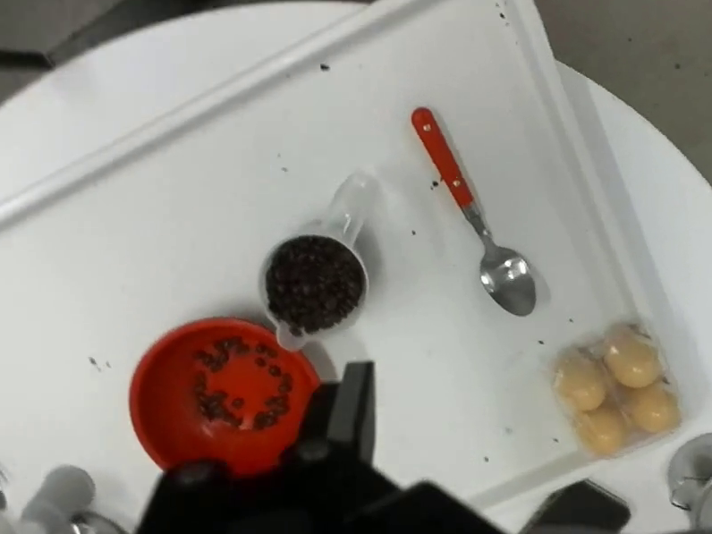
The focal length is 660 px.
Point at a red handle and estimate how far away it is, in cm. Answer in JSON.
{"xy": [425, 122], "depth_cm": 51.7}
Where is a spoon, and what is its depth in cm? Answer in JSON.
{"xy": [504, 267], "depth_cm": 56.3}
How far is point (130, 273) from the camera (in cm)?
55.9
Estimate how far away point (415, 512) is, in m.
0.092
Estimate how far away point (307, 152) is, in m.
0.531
